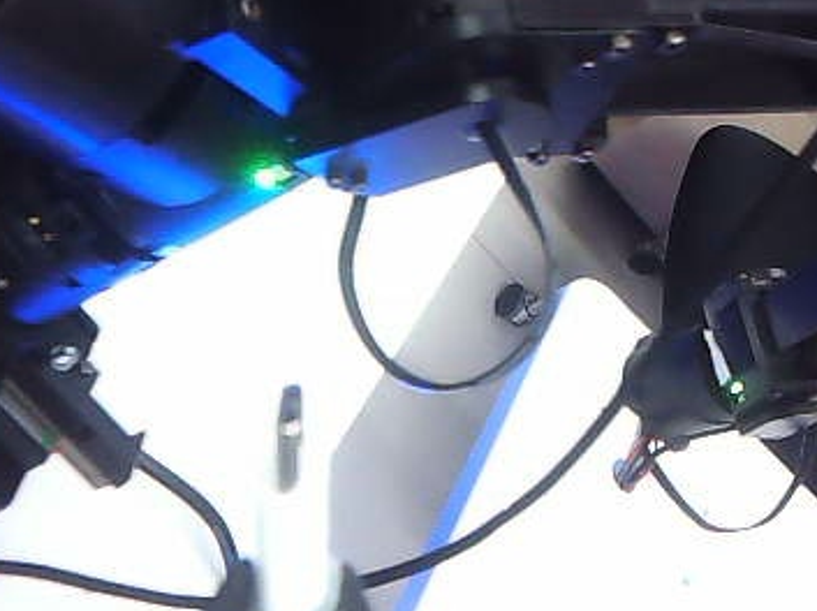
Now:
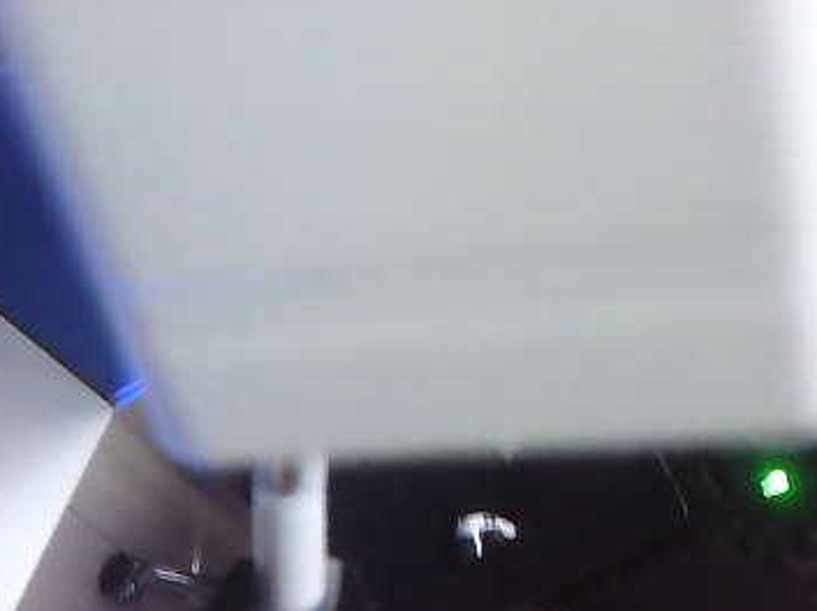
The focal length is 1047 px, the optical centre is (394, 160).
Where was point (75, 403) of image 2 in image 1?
hidden
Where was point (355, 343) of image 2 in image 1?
out of view
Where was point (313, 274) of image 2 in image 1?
out of view
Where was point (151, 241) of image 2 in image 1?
out of view
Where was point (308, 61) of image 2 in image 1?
out of view
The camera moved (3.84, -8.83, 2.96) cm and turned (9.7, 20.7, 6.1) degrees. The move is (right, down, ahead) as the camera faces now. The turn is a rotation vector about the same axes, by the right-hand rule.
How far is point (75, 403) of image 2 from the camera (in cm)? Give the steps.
In image 1: hidden, so can't triangulate
Estimated depth ≈ 67.2 cm
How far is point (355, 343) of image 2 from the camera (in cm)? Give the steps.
In image 1: out of view, so can't triangulate
Estimated depth ≈ 6.2 cm
